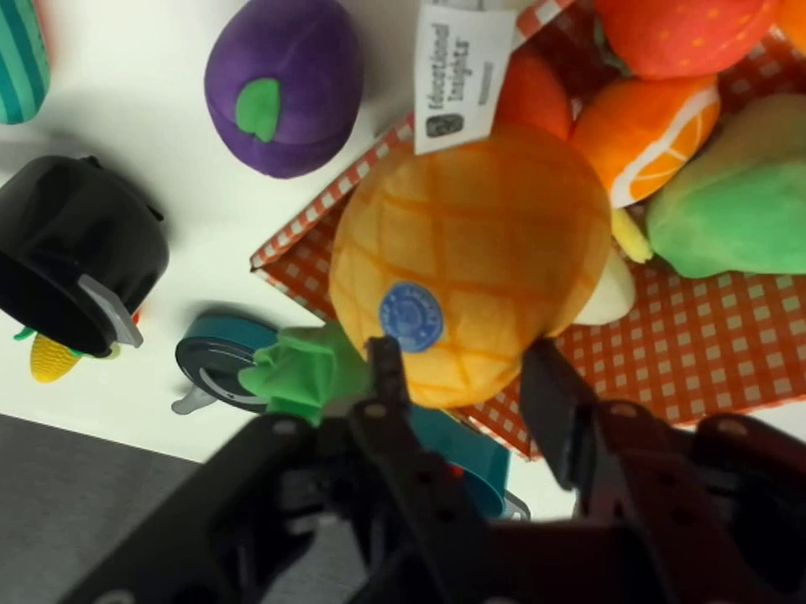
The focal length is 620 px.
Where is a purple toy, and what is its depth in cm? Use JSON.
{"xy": [285, 74], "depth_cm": 21.4}
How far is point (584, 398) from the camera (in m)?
0.135
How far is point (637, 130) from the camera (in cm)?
22.2
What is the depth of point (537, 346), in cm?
16.4
